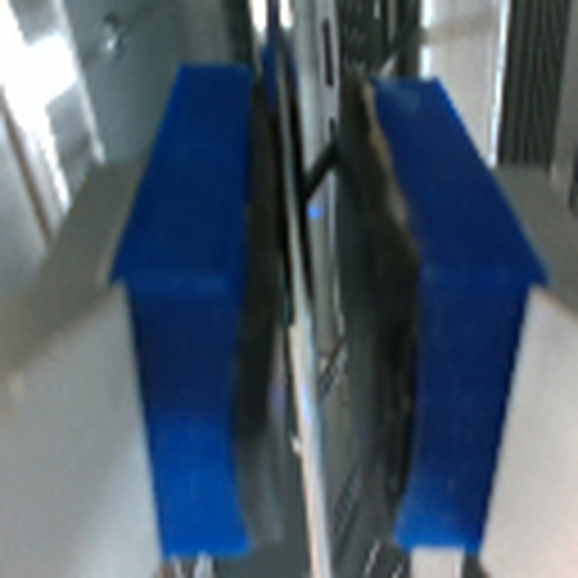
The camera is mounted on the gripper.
1. Give the depth of the surface at [6, 115] relative to the camera. I need it in mm.
119
2. does the surface at [20, 205] sit further than 220 millimeters away from the lens
no
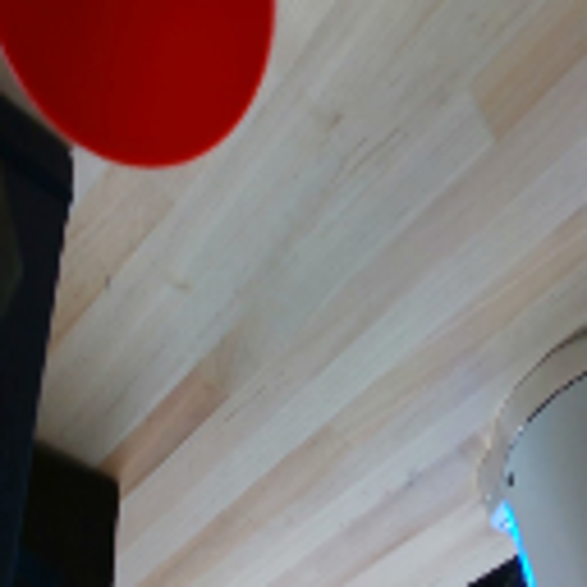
3. Give the depth of the surface at [75, 254] relative to the camera. I need it in mm.
281
4. does the surface at [314, 419] sit further than 200 millimeters away from the lens
yes
